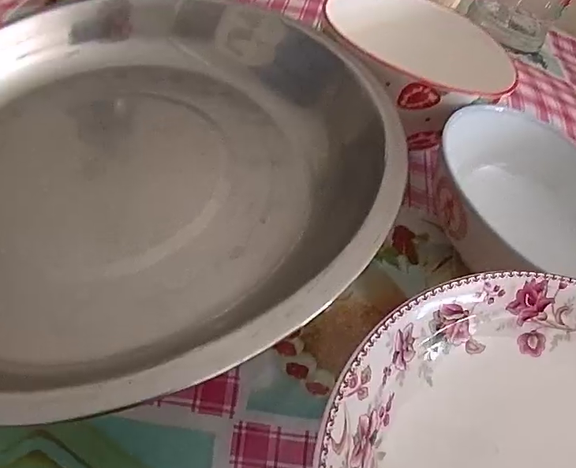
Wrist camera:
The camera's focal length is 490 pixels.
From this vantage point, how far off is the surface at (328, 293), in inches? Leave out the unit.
5.1
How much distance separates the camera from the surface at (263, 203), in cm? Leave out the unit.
19.3
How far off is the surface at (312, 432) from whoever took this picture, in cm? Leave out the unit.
16.8
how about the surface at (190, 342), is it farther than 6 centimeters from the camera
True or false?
true
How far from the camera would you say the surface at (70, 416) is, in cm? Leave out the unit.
9.8
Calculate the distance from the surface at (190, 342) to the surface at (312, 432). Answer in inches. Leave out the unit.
2.4
